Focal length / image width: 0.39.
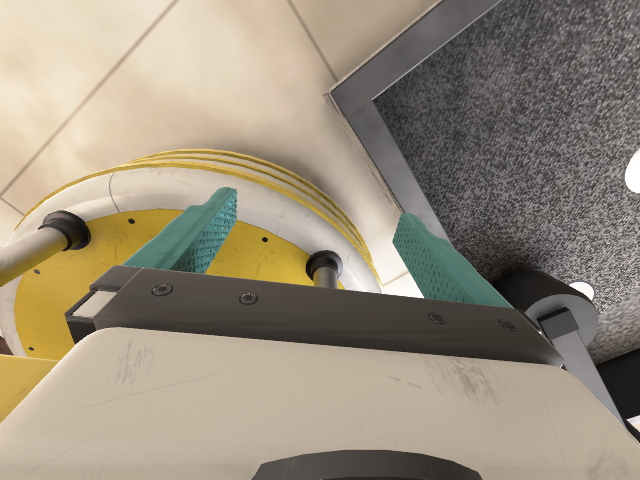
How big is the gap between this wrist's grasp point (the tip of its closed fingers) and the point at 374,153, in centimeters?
11.5

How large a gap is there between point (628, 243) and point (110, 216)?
74.5 cm

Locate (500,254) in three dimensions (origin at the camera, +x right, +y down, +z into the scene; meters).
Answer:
(0.293, 0.023, 0.436)

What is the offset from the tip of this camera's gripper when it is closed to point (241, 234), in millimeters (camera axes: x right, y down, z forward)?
(-92, 9, 133)

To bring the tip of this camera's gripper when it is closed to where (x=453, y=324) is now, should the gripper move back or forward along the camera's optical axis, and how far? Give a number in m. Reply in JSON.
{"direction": "back", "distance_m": 0.113}

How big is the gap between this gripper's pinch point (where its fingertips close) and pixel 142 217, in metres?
0.233

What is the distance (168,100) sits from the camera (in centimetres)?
42.8

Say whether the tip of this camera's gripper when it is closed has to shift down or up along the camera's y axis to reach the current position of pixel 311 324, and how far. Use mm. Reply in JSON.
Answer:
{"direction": "down", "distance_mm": 36}

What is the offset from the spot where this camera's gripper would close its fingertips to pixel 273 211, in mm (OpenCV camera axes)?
(-53, -17, 127)

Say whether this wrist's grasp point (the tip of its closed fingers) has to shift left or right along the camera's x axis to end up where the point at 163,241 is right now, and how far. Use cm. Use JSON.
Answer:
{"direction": "left", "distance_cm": 6.0}

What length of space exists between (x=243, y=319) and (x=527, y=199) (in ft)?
1.535

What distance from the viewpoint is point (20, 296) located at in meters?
0.349

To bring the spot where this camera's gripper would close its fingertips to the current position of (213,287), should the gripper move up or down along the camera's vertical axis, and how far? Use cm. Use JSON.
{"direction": "down", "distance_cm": 2.8}

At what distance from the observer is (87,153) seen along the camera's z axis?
0.461 meters

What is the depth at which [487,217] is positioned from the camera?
1.328ft

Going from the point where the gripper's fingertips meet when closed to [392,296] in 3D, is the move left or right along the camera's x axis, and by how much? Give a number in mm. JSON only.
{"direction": "right", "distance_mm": 22}

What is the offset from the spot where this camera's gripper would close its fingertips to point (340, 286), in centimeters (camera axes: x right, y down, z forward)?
(2.8, 7.8, 17.3)

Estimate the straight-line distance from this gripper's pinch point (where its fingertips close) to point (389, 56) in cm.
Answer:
15.5

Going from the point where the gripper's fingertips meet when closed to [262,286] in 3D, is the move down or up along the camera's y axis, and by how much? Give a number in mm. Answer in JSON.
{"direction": "down", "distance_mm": 28}

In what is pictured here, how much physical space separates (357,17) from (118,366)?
1.608ft
